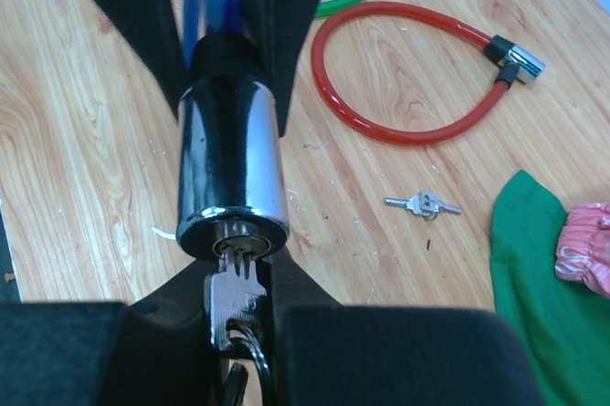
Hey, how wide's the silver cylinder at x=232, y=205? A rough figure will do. about 2 cm
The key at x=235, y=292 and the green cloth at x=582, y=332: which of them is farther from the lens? the green cloth
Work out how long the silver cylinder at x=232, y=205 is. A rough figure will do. about 4 cm
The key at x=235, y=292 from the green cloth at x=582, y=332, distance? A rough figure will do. about 38 cm
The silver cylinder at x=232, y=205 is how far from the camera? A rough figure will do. about 8 cm
